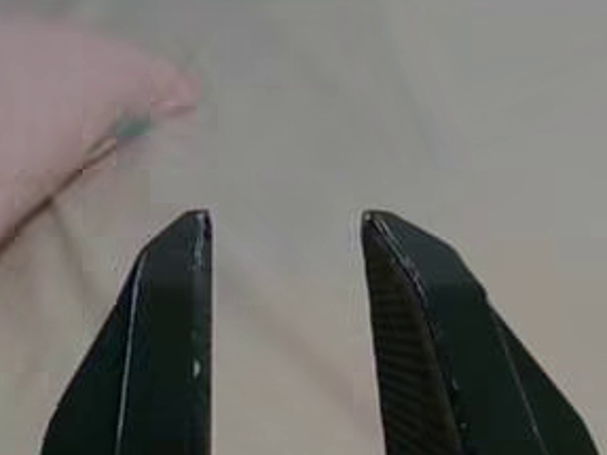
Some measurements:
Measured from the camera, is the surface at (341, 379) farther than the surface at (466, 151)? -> nope
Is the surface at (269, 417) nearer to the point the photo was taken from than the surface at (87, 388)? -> nope
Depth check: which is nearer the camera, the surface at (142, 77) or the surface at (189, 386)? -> surface at (189, 386)
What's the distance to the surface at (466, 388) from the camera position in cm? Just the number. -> 8.0
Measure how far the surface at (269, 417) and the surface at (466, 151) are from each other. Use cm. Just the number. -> 27.1
